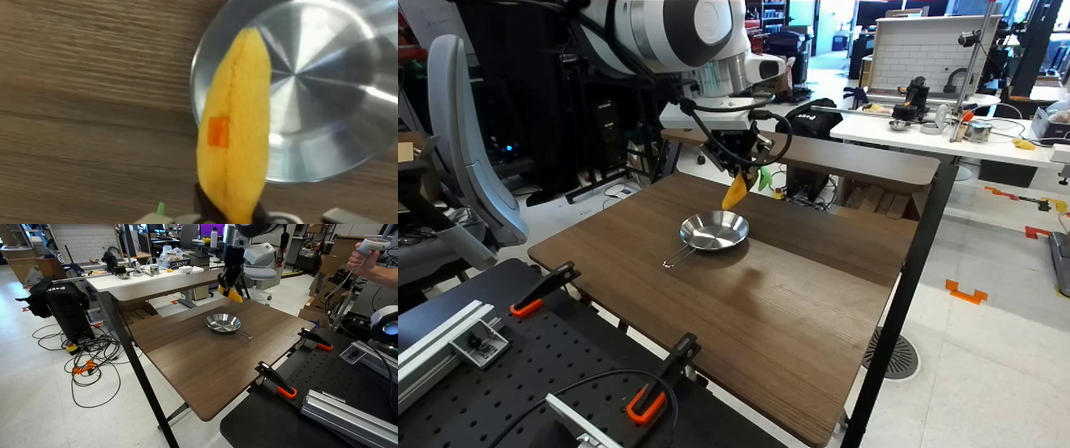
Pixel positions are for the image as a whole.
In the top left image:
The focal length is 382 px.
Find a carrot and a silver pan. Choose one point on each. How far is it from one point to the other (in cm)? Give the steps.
Carrot: pixel (235, 126), depth ≈ 13.8 cm
Silver pan: pixel (333, 142), depth ≈ 26.8 cm
Difference across the image ≈ 9.3 cm
Depth difference = 26.8 − 13.8 = 13.0 cm
Total distance = √(difference across the image² + depth difference²) = √(9.3² + 13.0²) = 16.0 cm
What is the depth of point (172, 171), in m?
0.30
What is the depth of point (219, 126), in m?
0.14
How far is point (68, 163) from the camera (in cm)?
30.4
